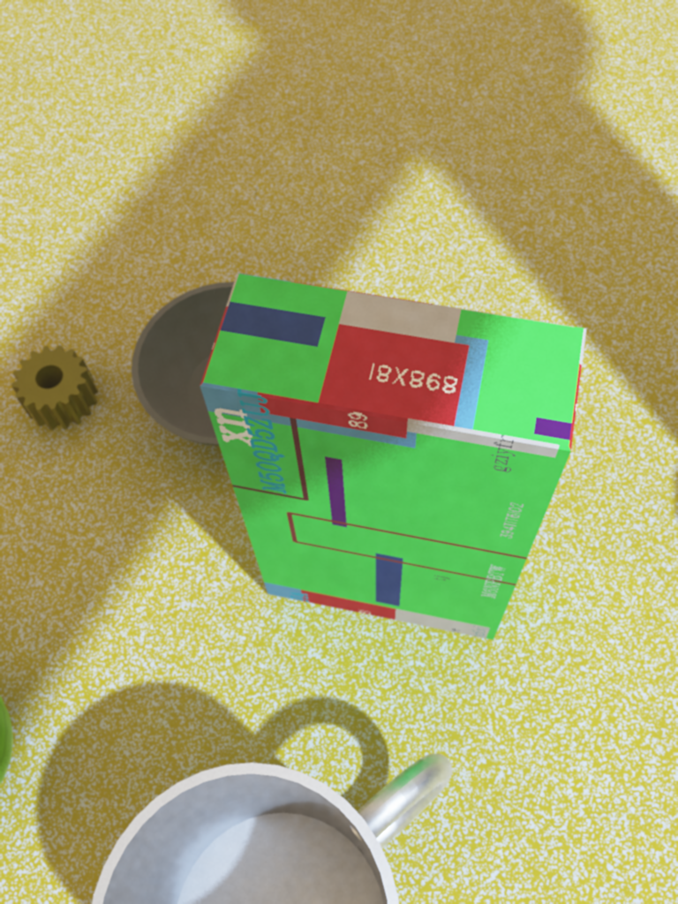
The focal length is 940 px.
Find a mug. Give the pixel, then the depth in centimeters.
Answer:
[266,839], 36.5 centimeters

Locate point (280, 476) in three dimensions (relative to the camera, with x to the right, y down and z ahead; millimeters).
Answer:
(-18, 8, 295)

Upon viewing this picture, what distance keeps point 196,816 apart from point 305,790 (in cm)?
5.0

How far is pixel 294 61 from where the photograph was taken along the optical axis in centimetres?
56.2

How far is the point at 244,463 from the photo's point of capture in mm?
293

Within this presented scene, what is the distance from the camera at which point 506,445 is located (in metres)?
0.24

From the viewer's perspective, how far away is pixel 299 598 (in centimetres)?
40.8

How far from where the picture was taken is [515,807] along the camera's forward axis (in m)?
0.37

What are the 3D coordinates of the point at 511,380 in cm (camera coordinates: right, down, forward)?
(4.6, -1.9, 25.0)

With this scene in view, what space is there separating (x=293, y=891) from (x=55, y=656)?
0.458 ft

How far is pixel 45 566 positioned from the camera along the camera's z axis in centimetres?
42.3

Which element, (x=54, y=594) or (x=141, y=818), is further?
(x=54, y=594)

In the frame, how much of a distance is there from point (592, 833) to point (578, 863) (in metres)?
0.01

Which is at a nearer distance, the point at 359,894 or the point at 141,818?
the point at 141,818

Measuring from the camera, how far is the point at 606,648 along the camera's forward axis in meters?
0.40

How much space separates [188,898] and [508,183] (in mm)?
383

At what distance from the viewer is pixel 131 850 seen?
10.71 inches

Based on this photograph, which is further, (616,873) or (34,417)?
(34,417)
